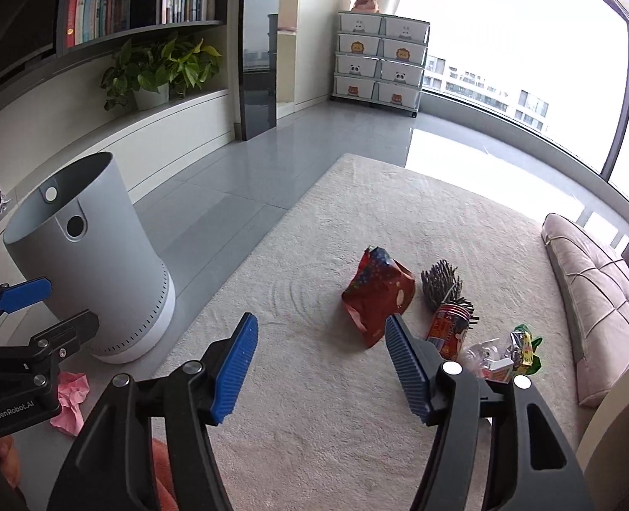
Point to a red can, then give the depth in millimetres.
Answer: (x=447, y=329), 331 mm
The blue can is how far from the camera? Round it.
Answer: I can't see the blue can here.
